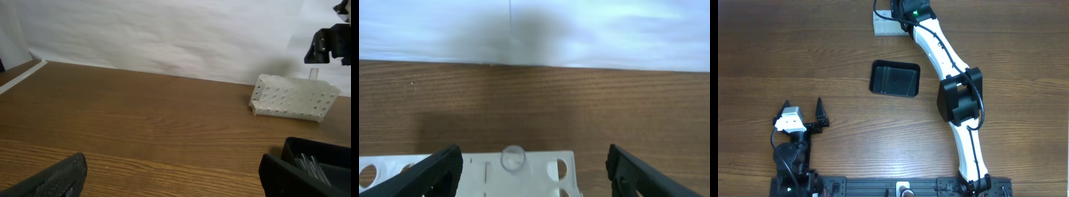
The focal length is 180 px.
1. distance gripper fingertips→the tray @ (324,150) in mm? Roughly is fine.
From the end effector fingertips to the tray @ (324,150) it is 376 millimeters.
